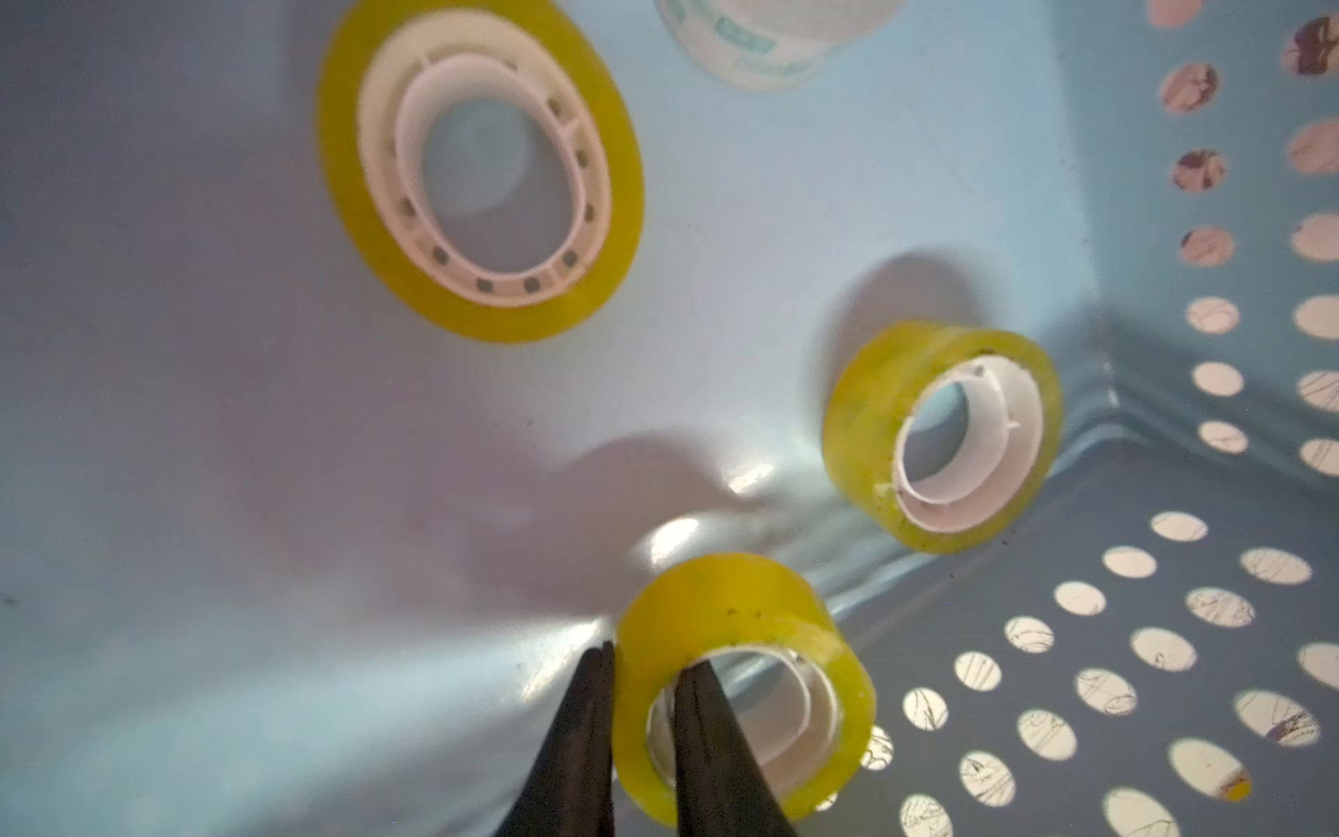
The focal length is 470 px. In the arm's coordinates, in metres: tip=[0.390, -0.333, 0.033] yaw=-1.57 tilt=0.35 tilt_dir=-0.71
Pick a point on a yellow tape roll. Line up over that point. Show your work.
Yellow tape roll: pixel (739, 602)
Where the gripper would land: (647, 676)
Gap right in the picture: about 0.013 m
Gap up in the picture: about 0.022 m
Picture right, in the arm's axes = (cos(yaw), sin(yaw)) = (cos(-1.57), sin(-1.57)) = (0.001, -1.000)
Picture up, in the arm's axes = (-sin(yaw), cos(yaw)) = (1.000, 0.001)
Move = gap right * picture right + gap up * picture up = 0.013 * (0.001, -1.000) + 0.022 * (1.000, 0.001) = (0.022, -0.013) m
Target = tip + move = (0.390, -0.333) + (0.022, -0.013) = (0.412, -0.346) m
Length of the move = sqrt(0.022^2 + (-0.013)^2) = 0.026 m
Lined up before the move (within 0.02 m)? 0.026 >= 0.02, so no
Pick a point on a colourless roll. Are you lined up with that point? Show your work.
Colourless roll: pixel (761, 43)
Where the gripper would land: (647, 676)
Gap right in the picture: about 0.018 m
Gap up in the picture: about 0.107 m
Picture right, in the arm's axes = (cos(yaw), sin(yaw)) = (cos(-1.57), sin(-1.57)) = (0.001, -1.000)
Picture up, in the arm's axes = (-sin(yaw), cos(yaw)) = (1.000, 0.001)
Move = gap right * picture right + gap up * picture up = 0.018 * (0.001, -1.000) + 0.107 * (1.000, 0.001) = (0.107, -0.018) m
Target = tip + move = (0.390, -0.333) + (0.107, -0.018) = (0.497, -0.351) m
Length of the move = sqrt(0.107^2 + (-0.018)^2) = 0.109 m
Lined up (within 0.02 m)? 0.109 >= 0.02, so no
